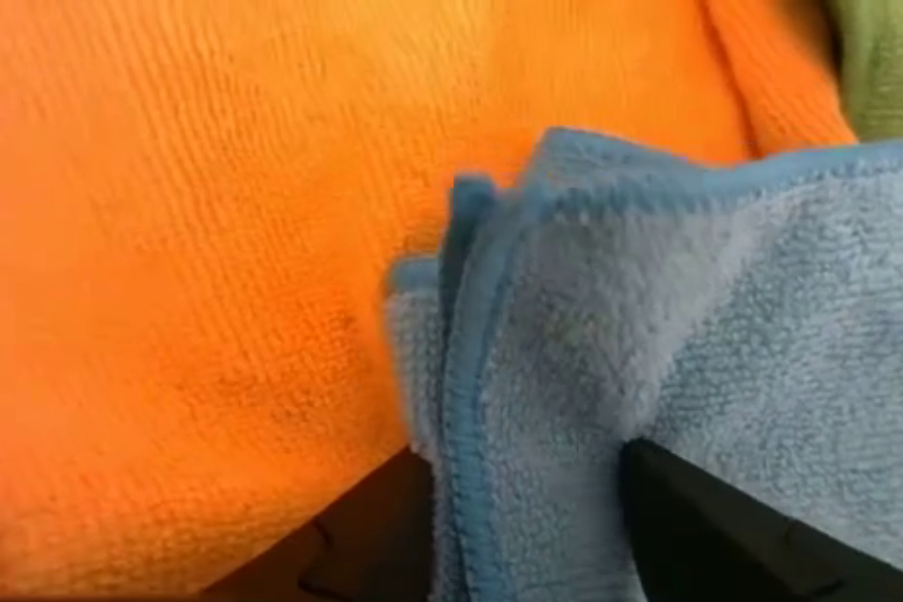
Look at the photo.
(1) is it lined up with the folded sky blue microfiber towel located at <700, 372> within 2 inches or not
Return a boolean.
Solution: True
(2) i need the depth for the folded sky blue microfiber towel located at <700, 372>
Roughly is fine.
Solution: Close to 4 inches.
